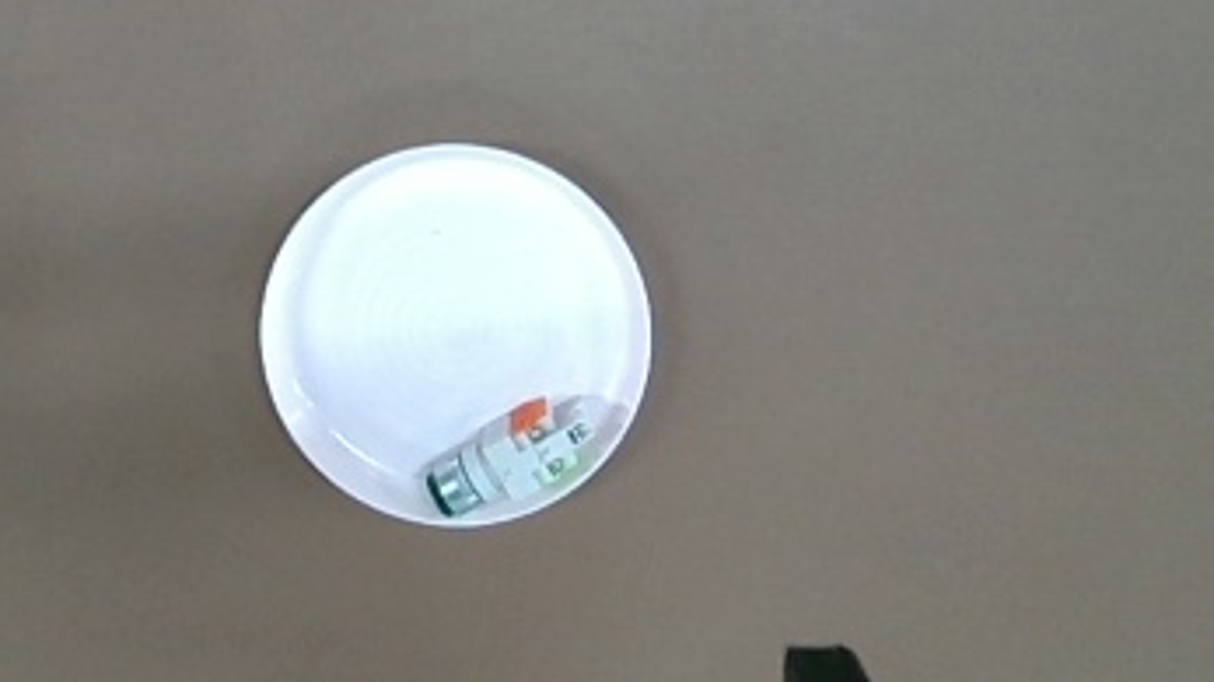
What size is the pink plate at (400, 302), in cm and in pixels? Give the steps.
Actual size ≈ 18.6 cm
Edge pixels: (280, 248), (631, 423)
Size in pixels = sqrt((631 - 280)^2 + (423 - 248)^2) = 392 px
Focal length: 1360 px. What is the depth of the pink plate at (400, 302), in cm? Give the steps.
Depth = focal length * actual size / size in pixels = 1360 * 18.6 / 392 = 64.5 cm
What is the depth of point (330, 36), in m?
0.642
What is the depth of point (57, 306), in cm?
66.4
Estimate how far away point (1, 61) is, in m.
0.650
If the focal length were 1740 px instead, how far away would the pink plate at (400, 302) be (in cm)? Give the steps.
Depth = focal length * actual size / size in pixels = 1740 * 18.6 / 392 = 82.6 cm
